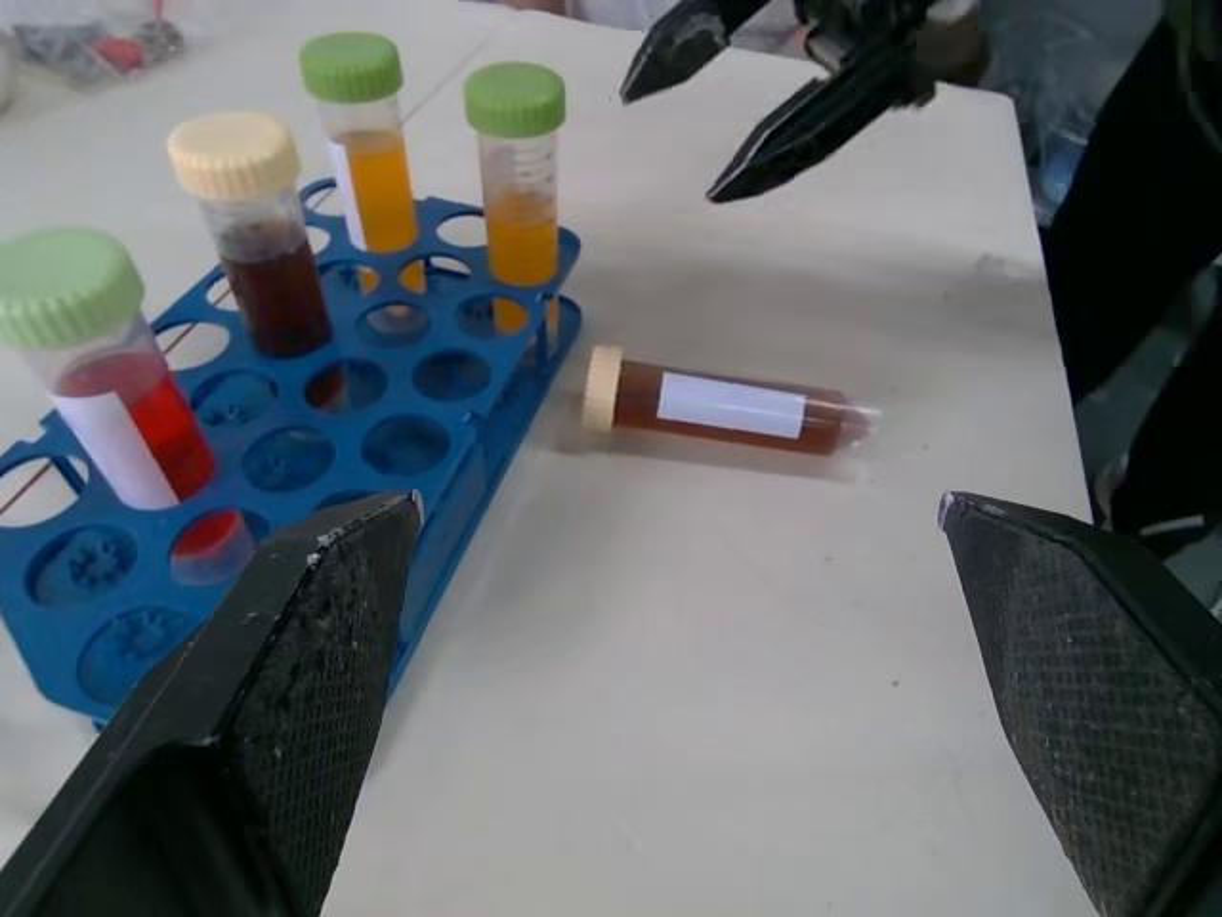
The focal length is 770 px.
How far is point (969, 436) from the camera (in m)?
0.328
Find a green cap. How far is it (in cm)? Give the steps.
Position in the image: (516, 100)
Edge pixels: (466, 100), (564, 100)
Apparent size = 564 - 466 = 98 px
Real size ≈ 3.2 cm
Depth = focal length · real size / apparent size = 770 · 3.2 / 98 = 25.1 cm
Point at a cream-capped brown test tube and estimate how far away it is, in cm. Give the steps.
Position in the image: (631, 396)
Edge pixels: (587, 385), (861, 439)
Apparent size = √((861 - 587)² + (439 - 385)²) = 279 px
Real size ≈ 11.4 cm
Depth = focal length · real size / apparent size = 770 · 11.4 / 279 = 31.5 cm
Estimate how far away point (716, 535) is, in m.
0.283
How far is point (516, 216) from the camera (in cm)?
28.1
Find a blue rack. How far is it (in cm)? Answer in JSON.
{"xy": [430, 419], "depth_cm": 25.2}
